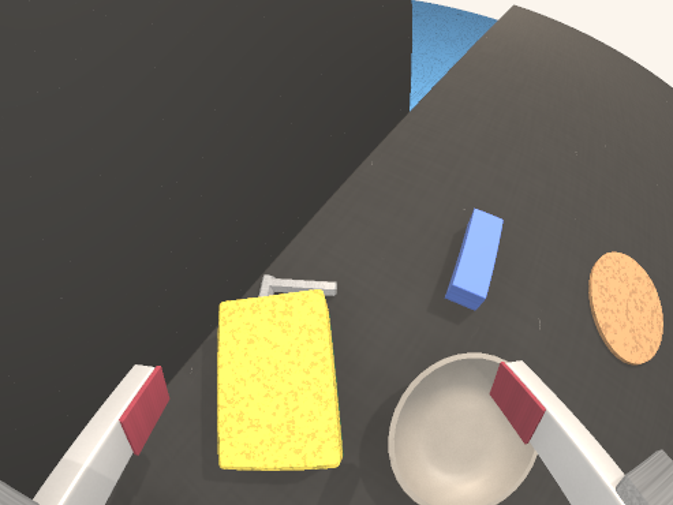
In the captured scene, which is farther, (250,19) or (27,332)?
(250,19)

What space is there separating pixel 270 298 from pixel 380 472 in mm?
119

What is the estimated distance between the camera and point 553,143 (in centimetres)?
27.0

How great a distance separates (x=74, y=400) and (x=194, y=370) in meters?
0.576

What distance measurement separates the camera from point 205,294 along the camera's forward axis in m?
0.693

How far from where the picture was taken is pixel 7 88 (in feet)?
0.564

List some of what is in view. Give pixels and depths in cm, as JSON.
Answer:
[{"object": "block", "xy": [475, 261], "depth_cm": 18.5}, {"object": "sponge", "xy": [277, 384], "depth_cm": 14.0}, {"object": "coaster", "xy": [625, 307], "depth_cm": 17.0}, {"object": "hex key", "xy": [295, 285], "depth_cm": 19.9}, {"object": "bowl", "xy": [456, 438], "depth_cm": 14.6}]

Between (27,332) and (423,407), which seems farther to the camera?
(27,332)

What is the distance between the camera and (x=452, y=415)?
15.4 cm

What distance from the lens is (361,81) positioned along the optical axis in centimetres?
81.1

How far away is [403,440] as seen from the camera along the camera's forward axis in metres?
0.143

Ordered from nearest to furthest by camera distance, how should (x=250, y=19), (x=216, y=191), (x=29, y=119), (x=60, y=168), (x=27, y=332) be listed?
(x=29, y=119)
(x=60, y=168)
(x=27, y=332)
(x=250, y=19)
(x=216, y=191)

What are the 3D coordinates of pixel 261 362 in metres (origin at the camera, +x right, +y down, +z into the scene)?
(-0.037, 0.056, 0.146)

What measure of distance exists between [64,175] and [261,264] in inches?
23.07

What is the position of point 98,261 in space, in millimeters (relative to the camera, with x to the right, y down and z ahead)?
(-389, 11, 405)

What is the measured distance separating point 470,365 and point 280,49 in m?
0.617

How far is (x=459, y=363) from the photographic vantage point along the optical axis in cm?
15.6

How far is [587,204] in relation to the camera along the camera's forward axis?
0.746 feet
